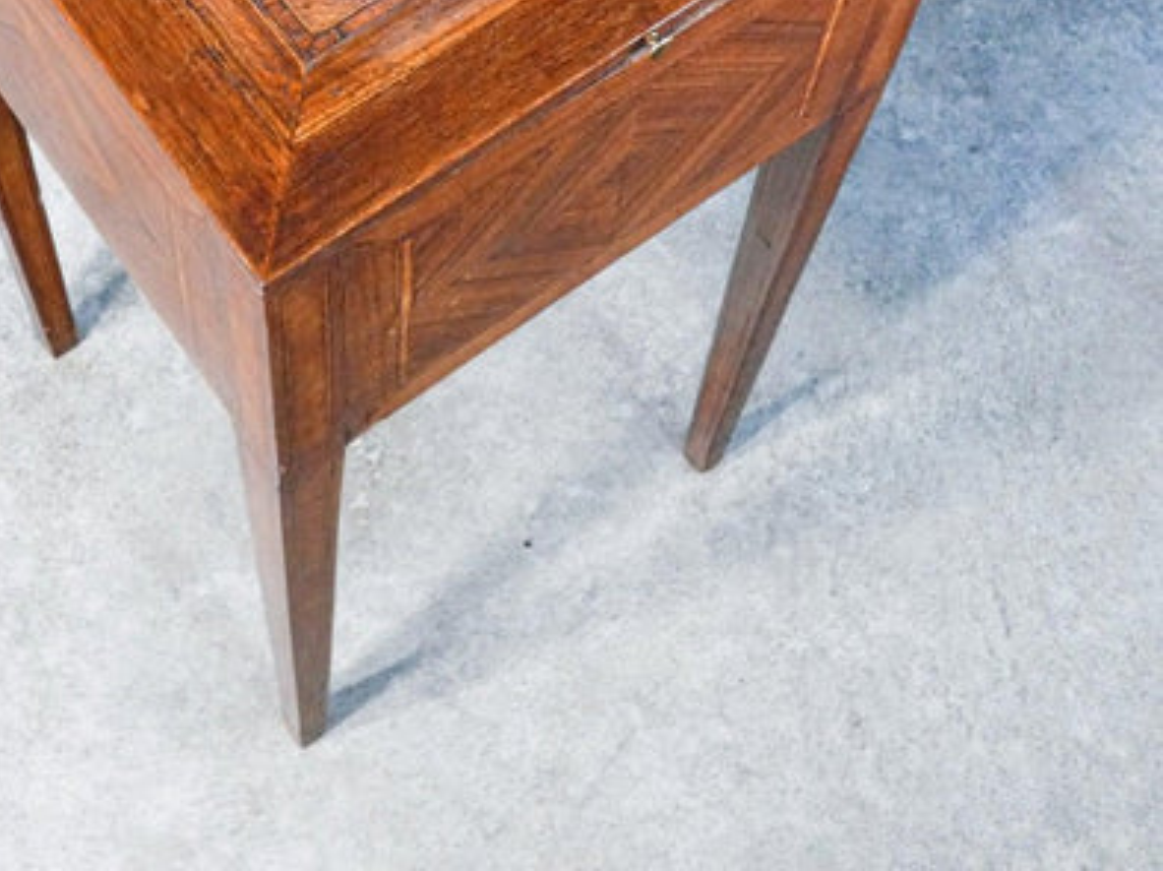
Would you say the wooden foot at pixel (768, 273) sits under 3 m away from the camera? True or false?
true
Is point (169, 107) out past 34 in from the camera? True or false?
true
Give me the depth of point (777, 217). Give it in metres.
Seen from the camera, point (777, 217) lies at a depth of 1.931 m.
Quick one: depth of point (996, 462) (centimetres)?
Point (996, 462) sits 223.2 cm from the camera.
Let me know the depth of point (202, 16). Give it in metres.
The camera is separated from point (202, 16) by 1.584 m.
